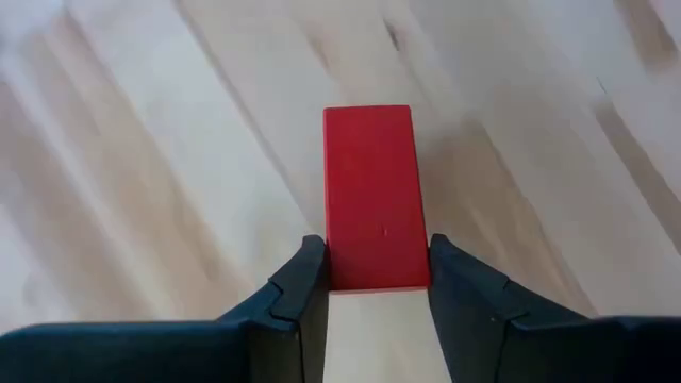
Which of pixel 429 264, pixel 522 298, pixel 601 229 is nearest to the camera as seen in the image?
pixel 522 298

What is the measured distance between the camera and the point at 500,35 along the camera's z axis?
0.153m

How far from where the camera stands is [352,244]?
0.101 m

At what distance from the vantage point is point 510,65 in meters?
0.153

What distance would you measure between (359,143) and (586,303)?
132 millimetres

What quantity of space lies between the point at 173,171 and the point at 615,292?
21.2 cm

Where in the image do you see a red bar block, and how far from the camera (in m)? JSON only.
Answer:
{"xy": [371, 197], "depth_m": 0.106}

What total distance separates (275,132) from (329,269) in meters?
0.086

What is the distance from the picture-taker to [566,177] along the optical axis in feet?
0.505

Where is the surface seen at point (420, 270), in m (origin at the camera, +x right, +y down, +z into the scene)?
(0.022, 0.022, 0.099)

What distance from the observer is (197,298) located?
0.542 ft

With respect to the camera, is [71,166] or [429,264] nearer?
[429,264]

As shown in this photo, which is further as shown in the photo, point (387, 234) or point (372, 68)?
point (372, 68)

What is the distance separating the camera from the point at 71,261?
0.168 m

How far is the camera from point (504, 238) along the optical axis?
0.156 m

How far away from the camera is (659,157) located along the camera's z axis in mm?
151

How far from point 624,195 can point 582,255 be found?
0.033 meters

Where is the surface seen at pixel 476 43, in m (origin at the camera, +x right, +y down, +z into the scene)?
(0.060, -0.068, 0.154)
